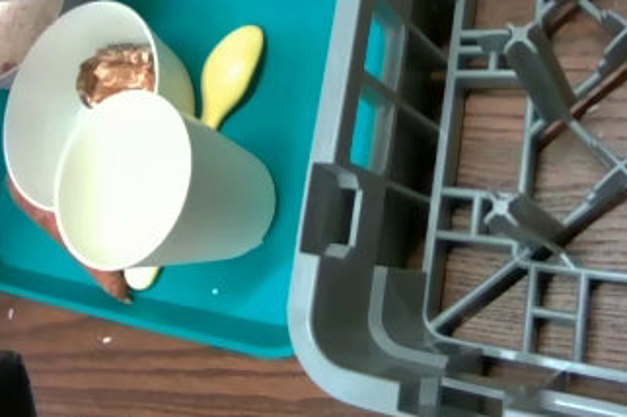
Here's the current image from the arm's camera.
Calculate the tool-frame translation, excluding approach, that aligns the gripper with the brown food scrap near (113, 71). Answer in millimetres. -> Shift 131 millimetres to the left and 39 millimetres down.
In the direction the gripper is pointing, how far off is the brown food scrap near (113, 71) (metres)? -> About 0.288 metres, forward only.
